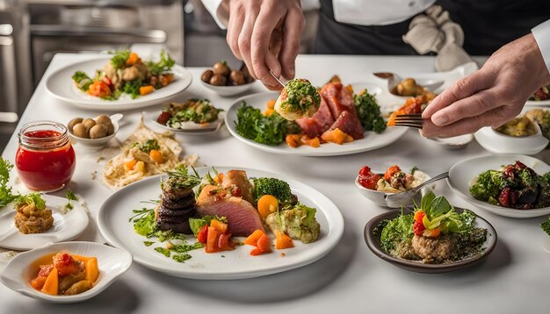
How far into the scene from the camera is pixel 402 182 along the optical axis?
2.20 m

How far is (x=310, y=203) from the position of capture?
215cm

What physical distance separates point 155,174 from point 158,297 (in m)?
0.65

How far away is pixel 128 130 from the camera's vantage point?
270 cm

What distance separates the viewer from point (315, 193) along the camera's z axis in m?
2.18

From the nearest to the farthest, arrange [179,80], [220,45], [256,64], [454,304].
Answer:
[454,304]
[256,64]
[179,80]
[220,45]

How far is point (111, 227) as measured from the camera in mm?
1971

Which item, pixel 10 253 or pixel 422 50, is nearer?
pixel 10 253

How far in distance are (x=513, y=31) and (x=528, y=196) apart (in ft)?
5.42

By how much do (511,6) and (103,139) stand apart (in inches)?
82.5

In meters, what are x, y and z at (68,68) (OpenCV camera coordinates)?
(-0.91, -0.39, 3.12)

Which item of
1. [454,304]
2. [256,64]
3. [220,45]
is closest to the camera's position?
[454,304]

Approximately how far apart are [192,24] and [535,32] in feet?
12.8

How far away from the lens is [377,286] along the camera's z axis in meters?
1.84

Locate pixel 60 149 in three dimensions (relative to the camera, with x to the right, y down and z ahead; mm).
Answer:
(-666, -23, 2203)

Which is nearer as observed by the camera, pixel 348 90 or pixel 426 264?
pixel 426 264

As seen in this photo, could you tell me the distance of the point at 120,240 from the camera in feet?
6.26

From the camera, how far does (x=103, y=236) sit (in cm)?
191

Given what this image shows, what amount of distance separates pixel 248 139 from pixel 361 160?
1.35 feet

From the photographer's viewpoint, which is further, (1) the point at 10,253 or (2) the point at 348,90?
(2) the point at 348,90

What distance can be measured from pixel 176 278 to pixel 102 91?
1263 mm

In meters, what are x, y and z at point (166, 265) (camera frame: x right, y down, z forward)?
(-0.27, 0.27, 1.80)

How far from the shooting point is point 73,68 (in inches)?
123
